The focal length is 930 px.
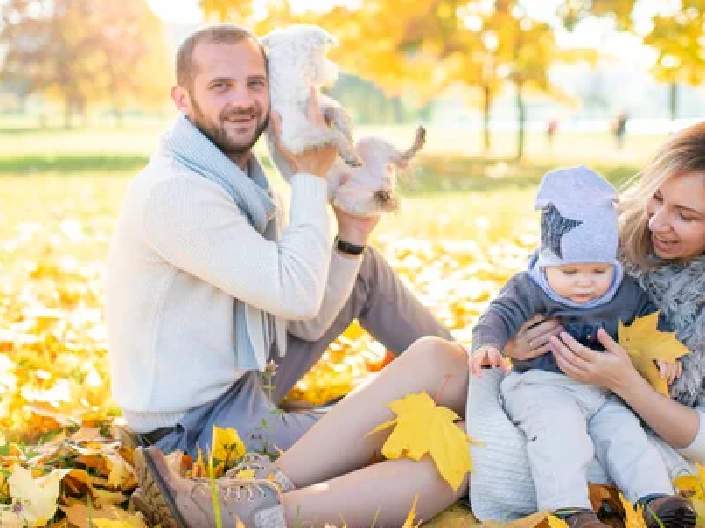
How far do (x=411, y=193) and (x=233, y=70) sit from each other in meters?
9.83

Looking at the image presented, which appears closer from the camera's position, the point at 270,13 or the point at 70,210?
the point at 70,210

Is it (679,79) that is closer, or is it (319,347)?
(319,347)

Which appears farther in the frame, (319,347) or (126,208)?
(319,347)

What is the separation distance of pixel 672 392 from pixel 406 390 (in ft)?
2.29

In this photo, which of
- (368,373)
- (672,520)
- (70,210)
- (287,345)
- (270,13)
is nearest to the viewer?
(672,520)

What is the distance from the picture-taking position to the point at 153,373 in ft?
8.69

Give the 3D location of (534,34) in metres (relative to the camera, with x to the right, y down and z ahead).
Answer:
(3.88, -4.91, 19.75)

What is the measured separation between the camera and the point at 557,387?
92.1 inches

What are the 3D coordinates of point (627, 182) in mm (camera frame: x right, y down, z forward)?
(843, -250, 2822)

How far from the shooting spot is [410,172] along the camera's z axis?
3068 mm

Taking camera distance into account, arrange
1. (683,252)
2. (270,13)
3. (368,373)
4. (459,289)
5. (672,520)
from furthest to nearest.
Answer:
(270,13) > (459,289) > (368,373) > (683,252) > (672,520)

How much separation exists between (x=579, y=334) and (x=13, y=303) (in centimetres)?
353

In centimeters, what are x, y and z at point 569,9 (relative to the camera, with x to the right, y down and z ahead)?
(482, -565, 2052)

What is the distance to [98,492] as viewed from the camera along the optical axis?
2461 millimetres

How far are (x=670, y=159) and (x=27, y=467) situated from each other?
194cm

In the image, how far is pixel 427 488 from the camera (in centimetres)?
230

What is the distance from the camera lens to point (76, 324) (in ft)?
15.0

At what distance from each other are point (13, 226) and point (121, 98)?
39.8 m

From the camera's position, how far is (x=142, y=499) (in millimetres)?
2219

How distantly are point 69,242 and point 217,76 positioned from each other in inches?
206

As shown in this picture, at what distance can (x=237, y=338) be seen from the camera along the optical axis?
9.03 feet

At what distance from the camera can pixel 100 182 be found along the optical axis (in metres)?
14.2
